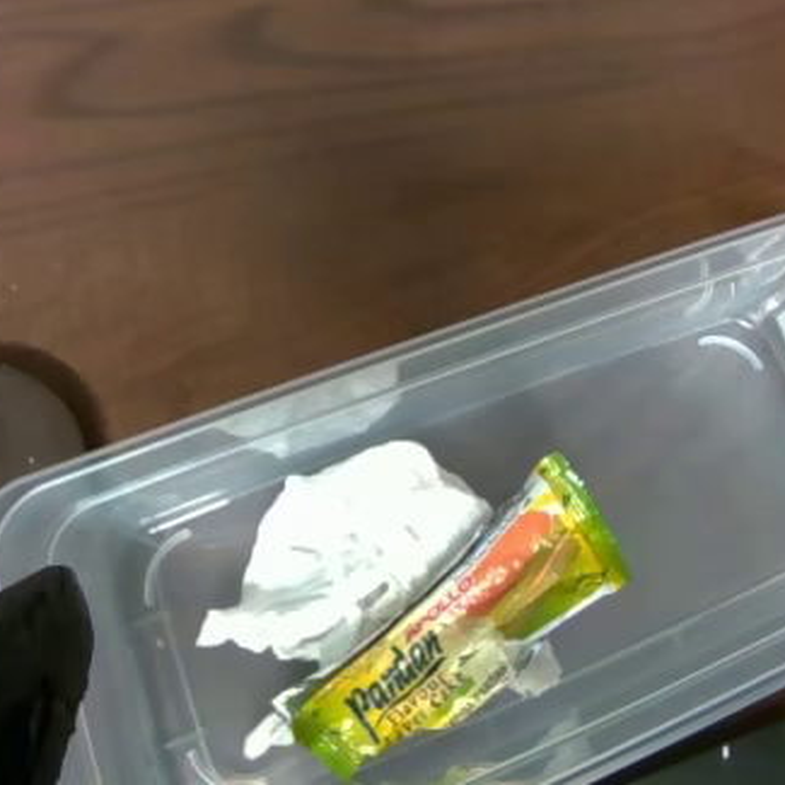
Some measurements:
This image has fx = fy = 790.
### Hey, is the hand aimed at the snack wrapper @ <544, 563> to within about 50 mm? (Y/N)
N

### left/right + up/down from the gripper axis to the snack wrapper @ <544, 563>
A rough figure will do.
30 mm to the right; 116 mm down

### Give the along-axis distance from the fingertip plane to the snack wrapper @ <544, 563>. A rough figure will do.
~152 mm

